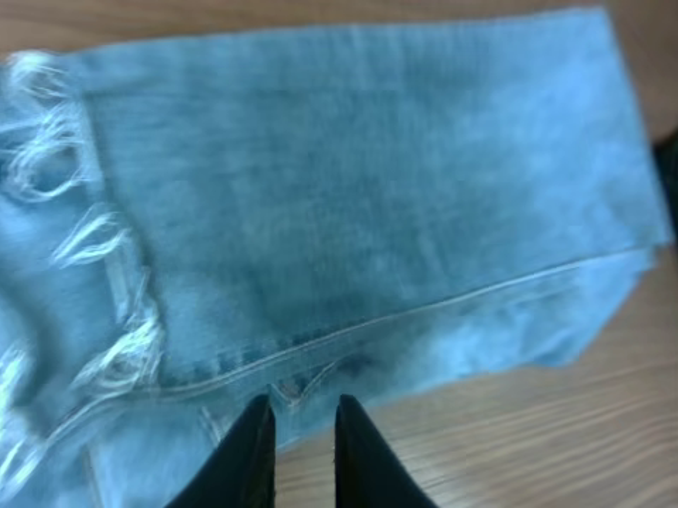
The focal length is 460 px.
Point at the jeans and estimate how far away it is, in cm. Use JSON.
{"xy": [302, 216], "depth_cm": 25.0}
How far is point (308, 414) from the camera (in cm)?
24.4
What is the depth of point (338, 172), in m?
0.262
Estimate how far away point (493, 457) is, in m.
0.302
